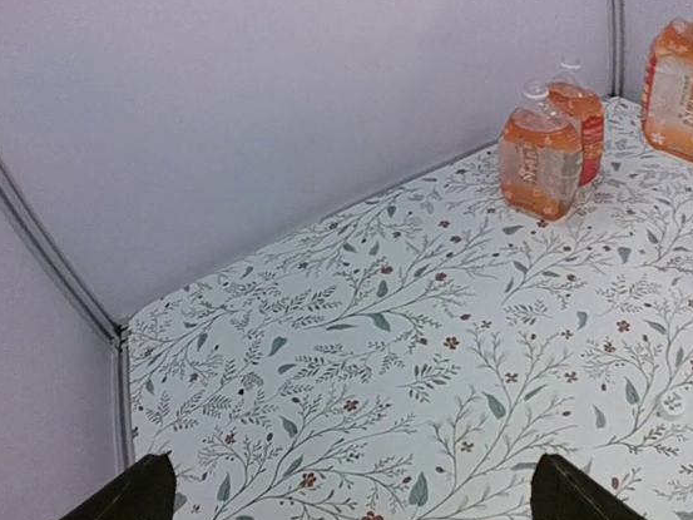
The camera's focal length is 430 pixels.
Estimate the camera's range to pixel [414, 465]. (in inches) 14.1 inches
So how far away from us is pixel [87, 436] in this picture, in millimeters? 435 millimeters
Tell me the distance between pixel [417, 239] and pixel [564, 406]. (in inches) 12.3 inches
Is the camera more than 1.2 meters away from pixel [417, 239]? No
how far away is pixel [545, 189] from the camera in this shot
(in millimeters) 528 millimeters
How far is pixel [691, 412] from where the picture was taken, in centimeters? 30.1 centimeters
